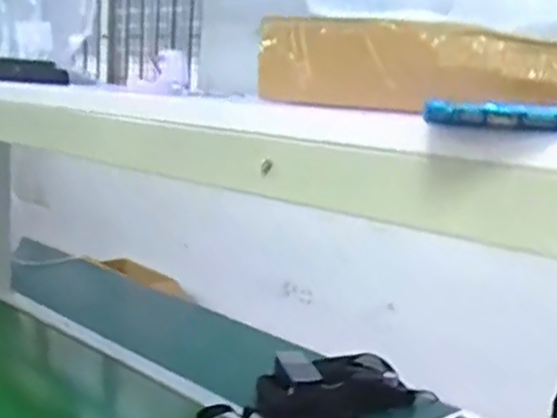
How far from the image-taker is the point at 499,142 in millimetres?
338

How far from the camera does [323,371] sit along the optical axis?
127.5 cm

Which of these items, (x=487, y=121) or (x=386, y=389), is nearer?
(x=487, y=121)

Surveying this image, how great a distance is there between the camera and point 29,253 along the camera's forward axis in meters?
1.80

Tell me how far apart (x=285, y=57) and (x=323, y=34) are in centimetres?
4.4

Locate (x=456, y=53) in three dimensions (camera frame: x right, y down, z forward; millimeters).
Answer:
(127, -110, 518)

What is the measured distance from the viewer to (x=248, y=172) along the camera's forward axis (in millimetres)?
465

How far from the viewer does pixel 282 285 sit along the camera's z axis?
292.9 cm

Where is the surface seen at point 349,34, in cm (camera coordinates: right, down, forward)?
(5.3, -13.1, 54.9)

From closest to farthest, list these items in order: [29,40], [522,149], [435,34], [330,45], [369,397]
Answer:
[522,149] → [435,34] → [330,45] → [29,40] → [369,397]

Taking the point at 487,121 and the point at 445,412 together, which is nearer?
the point at 487,121

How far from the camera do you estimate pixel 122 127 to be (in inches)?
23.40

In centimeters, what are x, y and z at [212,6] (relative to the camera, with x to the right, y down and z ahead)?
(-21.8, -66.7, 241.6)

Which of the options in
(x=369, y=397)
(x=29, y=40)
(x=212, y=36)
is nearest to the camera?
(x=29, y=40)

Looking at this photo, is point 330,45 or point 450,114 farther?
point 330,45

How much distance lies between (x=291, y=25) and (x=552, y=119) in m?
0.29

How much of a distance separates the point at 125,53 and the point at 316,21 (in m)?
2.25

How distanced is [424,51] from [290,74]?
0.420 ft

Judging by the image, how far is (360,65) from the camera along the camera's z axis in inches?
22.17

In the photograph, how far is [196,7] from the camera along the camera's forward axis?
2.44 metres

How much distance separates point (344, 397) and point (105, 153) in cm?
70.5

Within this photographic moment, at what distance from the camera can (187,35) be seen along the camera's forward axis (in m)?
2.43

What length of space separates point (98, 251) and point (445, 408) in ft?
6.39
